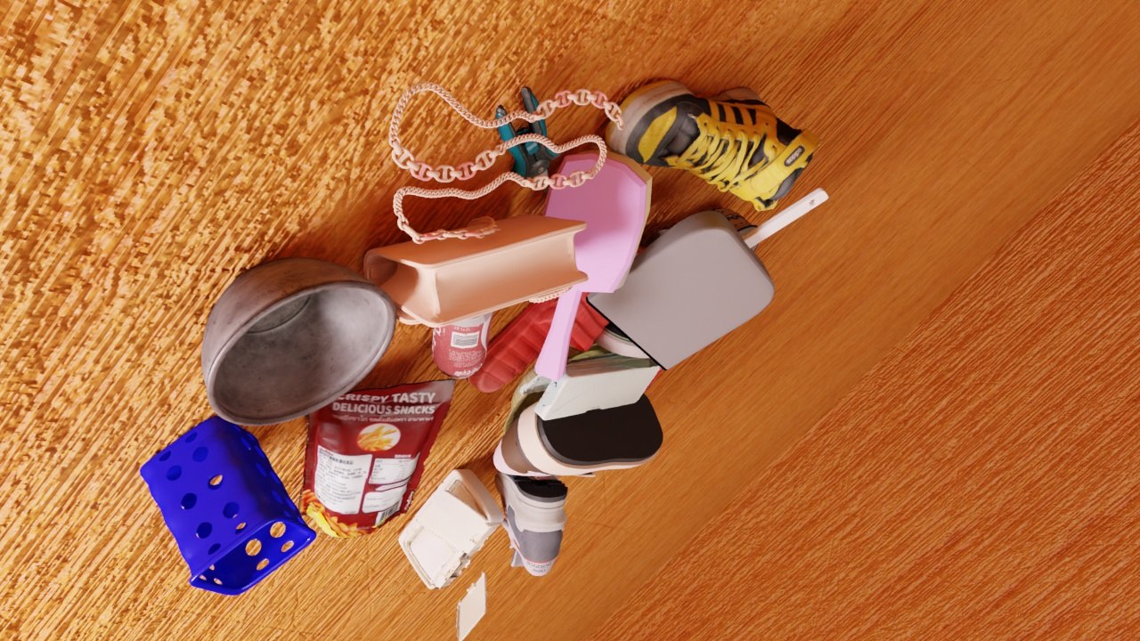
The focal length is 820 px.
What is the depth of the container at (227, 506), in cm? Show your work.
Edges: (177, 439), (263, 578)
Real size across the view ~ 13.7 cm
Size in the image = sqrt((263 - 177)**2 + (578 - 439)**2) = 163 px
Depth = focal length * real size / size in the image = 820 * 13.7 / 163 = 68.9 cm
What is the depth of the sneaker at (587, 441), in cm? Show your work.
Edges: (496, 447), (662, 433)
Real size across the view ~ 21.8 cm
Size in the image = sqrt((662 - 496)**2 + (447 - 433)**2) = 167 px
Depth = focal length * real size / size in the image = 820 * 21.8 / 167 = 107.0 cm
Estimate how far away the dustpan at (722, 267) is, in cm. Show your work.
Edges: (636, 344), (821, 188)
Real size across the view ~ 25.9 cm
Size in the image = sqrt((821 - 636)**2 + (344 - 188)**2) = 242 px
Depth = focal length * real size / size in the image = 820 * 25.9 / 242 = 87.8 cm
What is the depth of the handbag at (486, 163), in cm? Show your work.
Edges: (389, 123), (623, 123)
Real size across the view ~ 18.6 cm
Size in the image = 623 - 389 = 234 px
Depth = focal length * real size / size in the image = 820 * 18.6 / 234 = 65.2 cm
